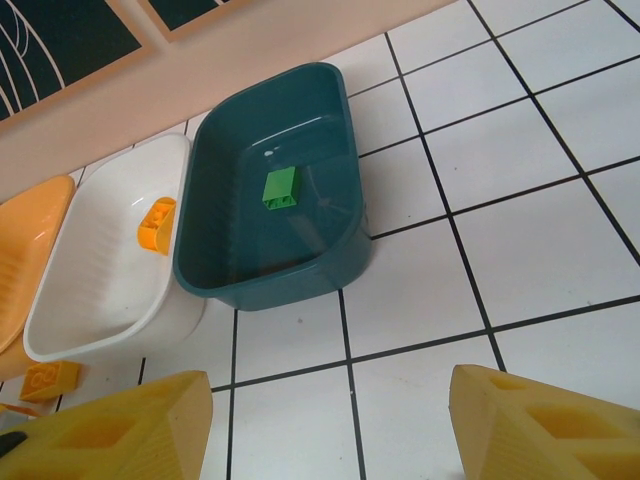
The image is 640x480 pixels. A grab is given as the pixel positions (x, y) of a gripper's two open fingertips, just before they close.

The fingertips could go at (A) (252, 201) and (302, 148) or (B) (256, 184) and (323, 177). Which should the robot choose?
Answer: B

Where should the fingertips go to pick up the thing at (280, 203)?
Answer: [[255, 218], [309, 163]]

